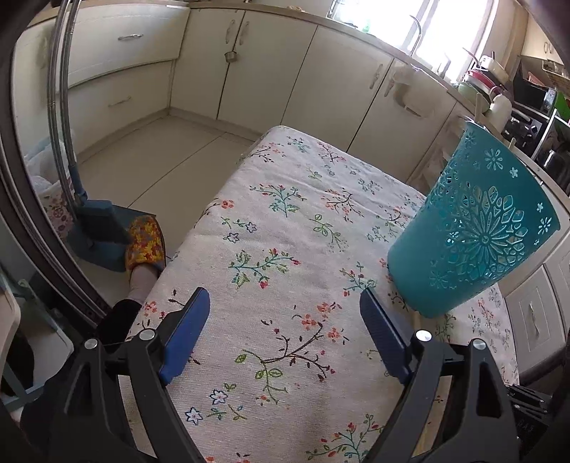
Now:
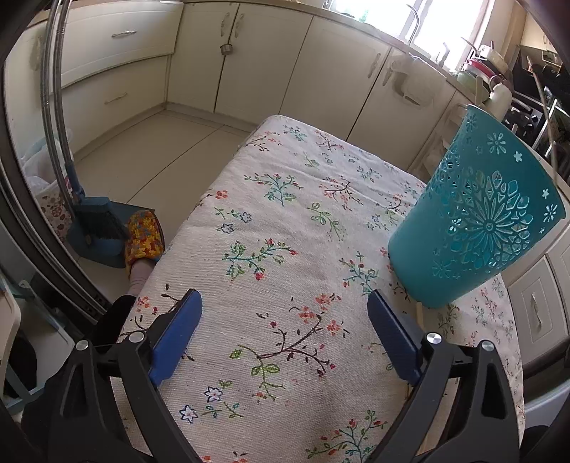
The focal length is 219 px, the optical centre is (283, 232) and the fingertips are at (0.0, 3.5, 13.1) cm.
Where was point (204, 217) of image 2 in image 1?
[210, 226]
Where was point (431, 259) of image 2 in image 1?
[429, 270]
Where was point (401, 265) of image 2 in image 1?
[399, 276]
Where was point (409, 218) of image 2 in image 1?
[408, 230]
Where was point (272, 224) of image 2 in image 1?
[276, 234]
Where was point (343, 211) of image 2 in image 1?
[344, 223]
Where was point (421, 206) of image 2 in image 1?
[420, 218]
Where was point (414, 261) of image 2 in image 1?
[412, 272]
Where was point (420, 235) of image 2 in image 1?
[418, 247]
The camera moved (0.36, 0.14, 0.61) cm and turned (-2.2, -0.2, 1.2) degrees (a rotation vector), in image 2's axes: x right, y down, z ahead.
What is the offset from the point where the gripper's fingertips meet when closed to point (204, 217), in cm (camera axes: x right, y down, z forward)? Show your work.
Match in image 1: (210, 226)
Lens distortion: small
With the camera's turn undone = (210, 226) rotated by (2.2, 0.2, -1.2) degrees = (211, 219)
Disparity in x = 211 - 204 = 7 px, too small to triangulate
Depth by eye ≈ 15.6 cm
Right of the camera ≈ -5.9 cm
Down from the camera ≈ -1.1 cm
Offset = (right, down, depth) - fingertips = (-5.9, -1.1, 15.6) - (0.0, 3.5, 13.1) = (-5.9, -4.6, 2.5) cm
Between the fingers? no
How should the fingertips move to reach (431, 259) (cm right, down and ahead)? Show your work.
Match in image 1: (429, 270)
Lens distortion: too large to triangulate
Depth by eye ≈ 14.7 cm
Right of the camera ≈ 12.0 cm
Down from the camera ≈ 2.2 cm
Offset = (right, down, depth) - fingertips = (12.0, 2.2, 14.7) - (0.0, 3.5, 13.1) = (12.0, -1.3, 1.6) cm
Between the fingers? no
